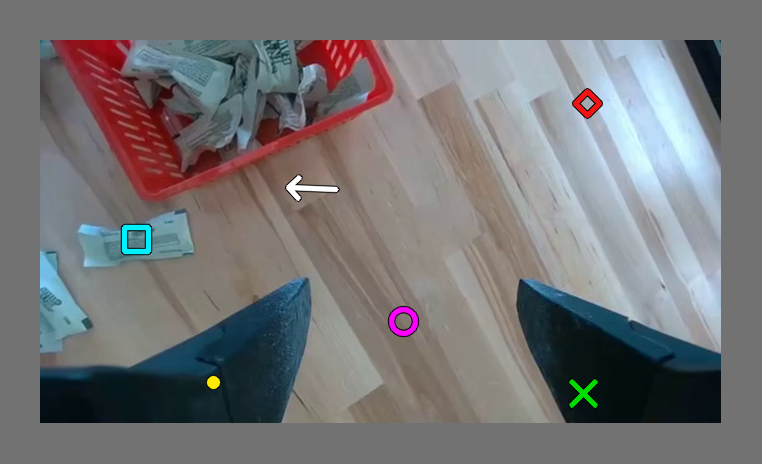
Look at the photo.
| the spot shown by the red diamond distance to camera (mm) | 305 |
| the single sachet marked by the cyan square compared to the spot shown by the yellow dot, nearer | spot shown by the yellow dot |
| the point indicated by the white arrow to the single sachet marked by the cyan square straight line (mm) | 101 |
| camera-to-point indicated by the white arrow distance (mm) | 247 |
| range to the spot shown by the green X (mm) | 77 |
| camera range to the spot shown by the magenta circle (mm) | 264 |
